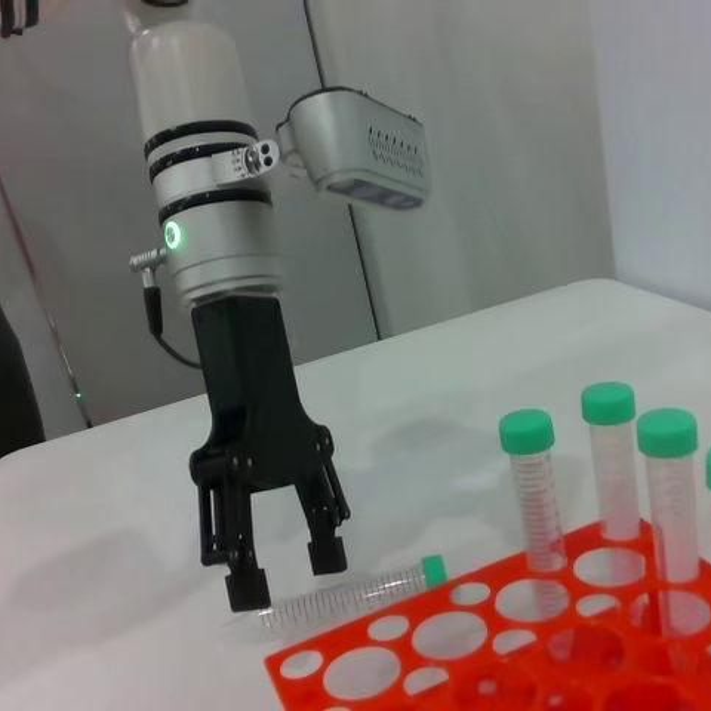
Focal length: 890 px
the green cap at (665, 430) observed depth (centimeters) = 32.5
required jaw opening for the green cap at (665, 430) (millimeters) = 20
